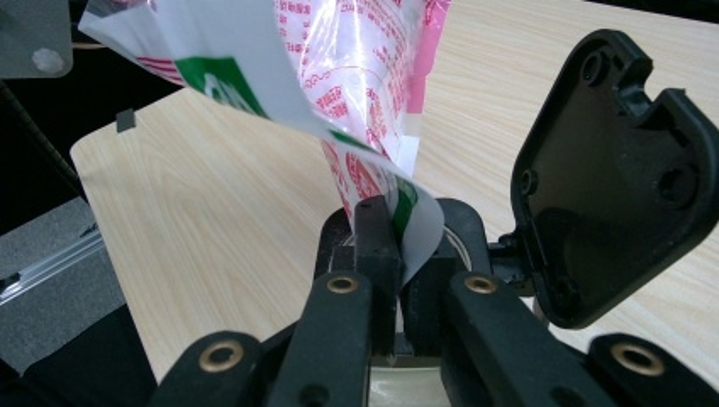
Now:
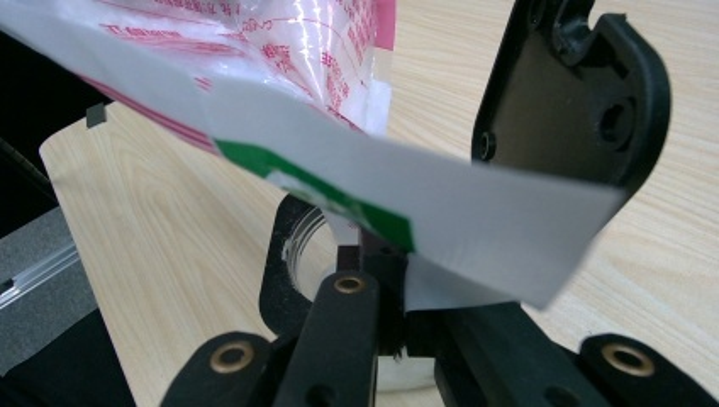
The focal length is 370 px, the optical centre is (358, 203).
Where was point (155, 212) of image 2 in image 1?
[184, 220]
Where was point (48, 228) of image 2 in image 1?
[56, 223]
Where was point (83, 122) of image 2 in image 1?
[113, 127]
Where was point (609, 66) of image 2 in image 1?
[667, 132]
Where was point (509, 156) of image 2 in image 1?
[553, 195]
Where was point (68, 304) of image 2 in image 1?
[73, 301]
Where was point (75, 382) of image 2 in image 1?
[95, 381]
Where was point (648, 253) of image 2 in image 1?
[668, 287]
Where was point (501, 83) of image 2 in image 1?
[546, 127]
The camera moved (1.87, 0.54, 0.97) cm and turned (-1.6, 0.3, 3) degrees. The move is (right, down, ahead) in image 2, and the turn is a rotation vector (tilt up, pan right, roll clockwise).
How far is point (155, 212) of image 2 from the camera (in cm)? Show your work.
In image 1: (184, 220)
Lens distortion: small
Corrected for the turn = (184, 220) rotated by (1.6, -0.3, -3) degrees = (183, 219)
Disparity in x = 183 − 155 = 28 px
Pixels from centre = 183 − 358 = -175 px
Depth = (focal length × move right − pixels from centre × move ahead) / disparity = (370 × 1.87 − (-175) × 0.97) / 28 = (691.9 − (-169.75)) / 28 = 861.65 / 28 = 30.8 cm
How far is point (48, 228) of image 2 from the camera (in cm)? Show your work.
In image 1: (56, 223)
Lens distortion: small
Corrected for the turn = (56, 223) rotated by (1.6, -0.3, -3) degrees = (54, 229)
Disparity in x = 54 − 48 = 6 px, too small to triangulate
Depth by eye ≈ 125.6 cm
